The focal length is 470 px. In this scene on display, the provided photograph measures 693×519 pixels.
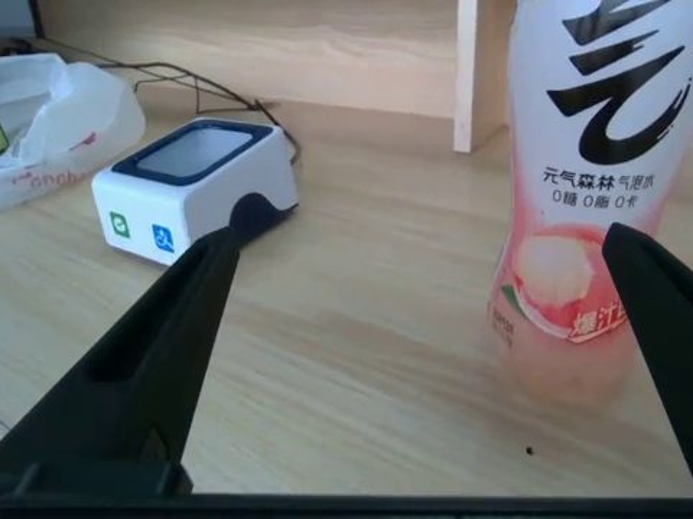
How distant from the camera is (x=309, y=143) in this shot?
0.551 meters

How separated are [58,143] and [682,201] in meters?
0.564

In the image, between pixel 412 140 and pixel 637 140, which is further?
pixel 412 140

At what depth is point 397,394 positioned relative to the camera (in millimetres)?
257

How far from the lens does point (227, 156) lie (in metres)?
0.342

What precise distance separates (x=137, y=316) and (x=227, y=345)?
0.215 m

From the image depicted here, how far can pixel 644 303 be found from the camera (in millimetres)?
98

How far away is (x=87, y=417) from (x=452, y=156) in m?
0.465

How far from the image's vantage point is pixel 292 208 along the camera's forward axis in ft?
1.328

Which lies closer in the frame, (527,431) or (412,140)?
(527,431)

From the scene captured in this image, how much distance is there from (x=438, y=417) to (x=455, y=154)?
0.325 m

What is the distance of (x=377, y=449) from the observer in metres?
0.229

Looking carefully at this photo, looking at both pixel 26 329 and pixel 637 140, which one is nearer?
pixel 637 140

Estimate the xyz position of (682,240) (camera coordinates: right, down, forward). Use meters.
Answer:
(0.246, -0.014, 0.320)

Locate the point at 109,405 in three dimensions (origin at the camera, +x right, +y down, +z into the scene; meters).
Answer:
(-0.035, 0.022, 0.072)

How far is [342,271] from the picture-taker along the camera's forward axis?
359 mm

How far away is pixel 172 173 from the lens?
1.177 feet
